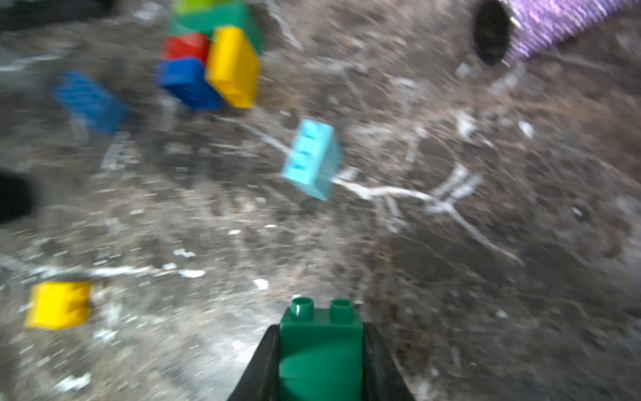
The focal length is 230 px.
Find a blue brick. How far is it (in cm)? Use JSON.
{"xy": [81, 96], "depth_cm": 21.0}
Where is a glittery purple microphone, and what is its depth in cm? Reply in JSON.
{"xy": [517, 27], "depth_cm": 10.9}
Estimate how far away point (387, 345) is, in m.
0.128
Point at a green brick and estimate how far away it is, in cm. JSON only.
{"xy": [321, 335], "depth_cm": 8.2}
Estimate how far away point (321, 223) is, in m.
0.150
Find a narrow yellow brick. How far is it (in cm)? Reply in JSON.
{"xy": [232, 71], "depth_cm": 15.6}
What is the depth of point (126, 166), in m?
0.208
